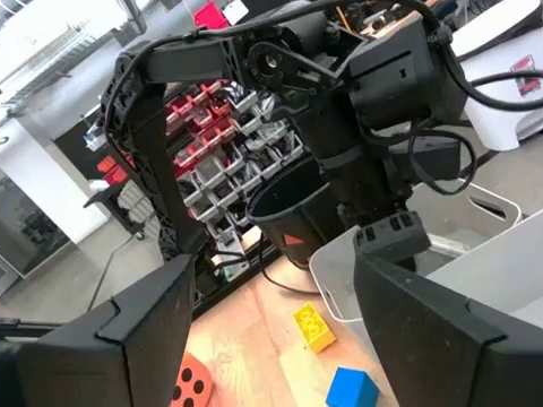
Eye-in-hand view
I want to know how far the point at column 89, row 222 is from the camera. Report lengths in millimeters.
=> 4873 millimeters or so.
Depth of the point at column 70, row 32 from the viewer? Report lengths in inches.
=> It's roughly 155.7 inches from the lens.
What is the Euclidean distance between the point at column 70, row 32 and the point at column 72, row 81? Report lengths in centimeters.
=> I'd say 68.0 centimeters.
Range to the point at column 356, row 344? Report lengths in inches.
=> The depth is 16.7 inches.
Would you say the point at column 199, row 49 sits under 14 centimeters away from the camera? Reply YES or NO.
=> NO.
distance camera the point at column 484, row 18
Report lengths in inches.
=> 72.4 inches from the camera.
